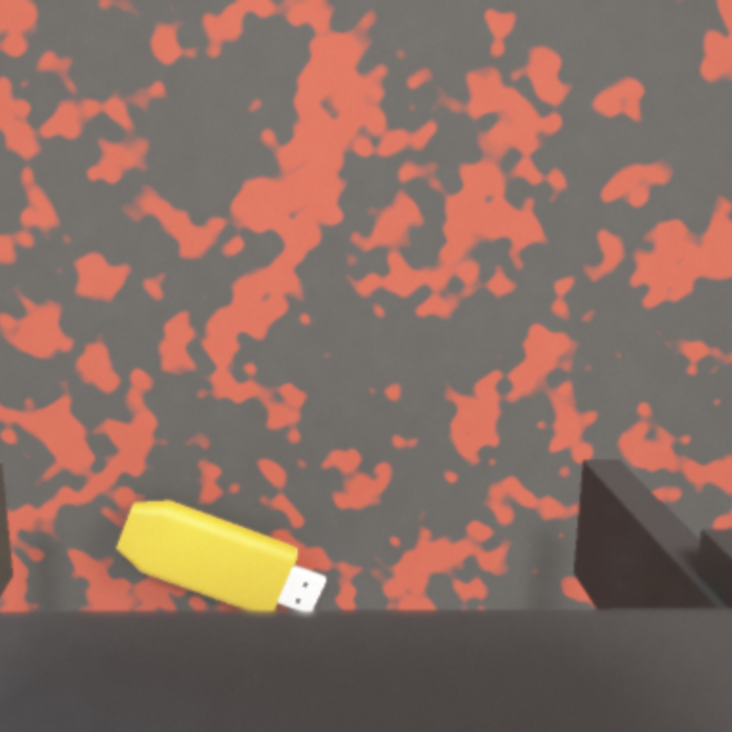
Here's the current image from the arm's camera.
Distance and direction, both horizontal and vertical, from the gripper's aim to the plug?

left 14 millimeters, then down 19 millimeters

The spot at 551,136 is the target. How far do I shift sideways and vertically to align?

right 43 millimeters, then up 56 millimeters

Would the hand remain short of the spot at 551,136 following a 60 millimeters forward move along its axis?

no

How far from the camera would you say the plug is?

roughly 159 millimeters

